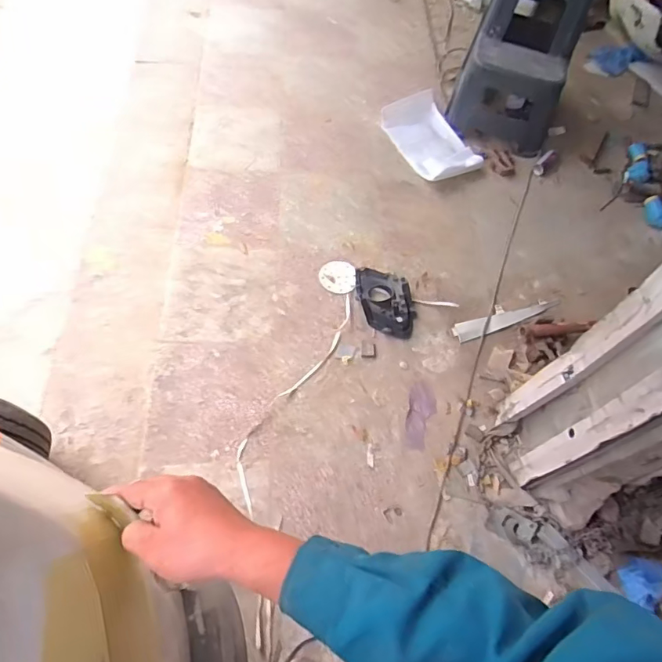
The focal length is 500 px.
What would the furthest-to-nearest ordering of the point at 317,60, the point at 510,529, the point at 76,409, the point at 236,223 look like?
the point at 317,60, the point at 236,223, the point at 76,409, the point at 510,529

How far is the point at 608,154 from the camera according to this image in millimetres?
2243

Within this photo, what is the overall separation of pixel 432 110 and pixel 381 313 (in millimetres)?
1148

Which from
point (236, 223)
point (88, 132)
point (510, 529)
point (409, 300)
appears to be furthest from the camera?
point (88, 132)

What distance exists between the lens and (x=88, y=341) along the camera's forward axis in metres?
1.68

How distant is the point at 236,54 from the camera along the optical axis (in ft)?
7.98

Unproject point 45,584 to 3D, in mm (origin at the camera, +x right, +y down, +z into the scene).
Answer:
(-229, 203, 407)

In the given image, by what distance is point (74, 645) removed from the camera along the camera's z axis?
16.07 inches

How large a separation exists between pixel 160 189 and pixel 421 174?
1060 millimetres

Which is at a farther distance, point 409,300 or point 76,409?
point 409,300

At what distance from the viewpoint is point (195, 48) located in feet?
7.96

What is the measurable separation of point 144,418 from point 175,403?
0.10 metres

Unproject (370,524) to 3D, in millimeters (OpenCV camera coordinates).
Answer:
(116, 559, 1437)

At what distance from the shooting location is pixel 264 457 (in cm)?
151.1

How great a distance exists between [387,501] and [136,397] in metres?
0.83

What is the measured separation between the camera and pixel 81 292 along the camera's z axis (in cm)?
182.0

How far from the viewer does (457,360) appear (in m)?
1.70

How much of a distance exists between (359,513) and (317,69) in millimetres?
2039

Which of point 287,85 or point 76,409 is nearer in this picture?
point 76,409

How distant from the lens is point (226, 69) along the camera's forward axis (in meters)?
2.36

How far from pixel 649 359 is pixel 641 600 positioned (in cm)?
74.5

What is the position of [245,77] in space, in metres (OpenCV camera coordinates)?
(-0.400, -1.188, 2.357)

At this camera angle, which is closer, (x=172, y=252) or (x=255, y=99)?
(x=172, y=252)
